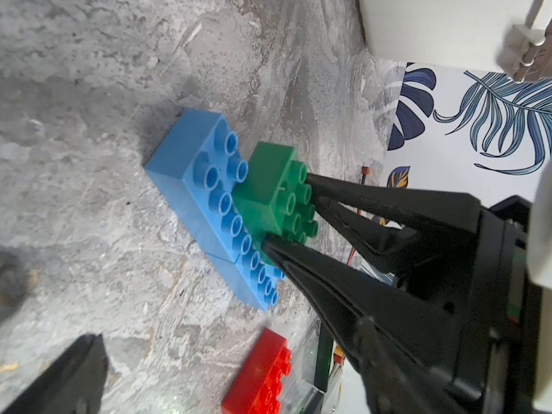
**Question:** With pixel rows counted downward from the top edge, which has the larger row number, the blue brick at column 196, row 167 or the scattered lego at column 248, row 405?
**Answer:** the scattered lego

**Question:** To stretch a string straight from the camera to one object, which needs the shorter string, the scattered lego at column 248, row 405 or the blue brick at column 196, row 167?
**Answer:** the blue brick

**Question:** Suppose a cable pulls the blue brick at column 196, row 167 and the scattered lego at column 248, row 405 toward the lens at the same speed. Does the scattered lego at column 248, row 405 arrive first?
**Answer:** no

